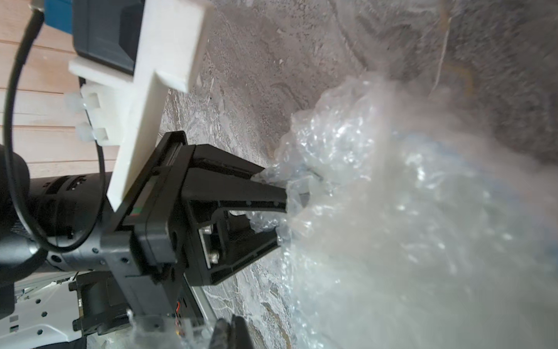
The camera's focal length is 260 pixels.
**Question:** Give me the range from the camera to the spot at pixel (107, 218).
**Answer:** 115 millimetres

**Question:** Would you say the spot at pixel (335, 38) lies more than 440 millimetres from where the camera is? Write 1 for yes and 0 for no.
**Answer:** 0

**Question:** How far is the spot at pixel (222, 75) from me, looking through this camera?
**Answer:** 276 millimetres

**Question:** What is the distance between the spot at pixel (222, 75) and the spot at pixel (62, 292), measured point to point?
**Answer:** 314 millimetres

**Question:** How much farther from the viewer is the spot at pixel (62, 292) than the spot at pixel (95, 15)?
**Answer:** 185 millimetres

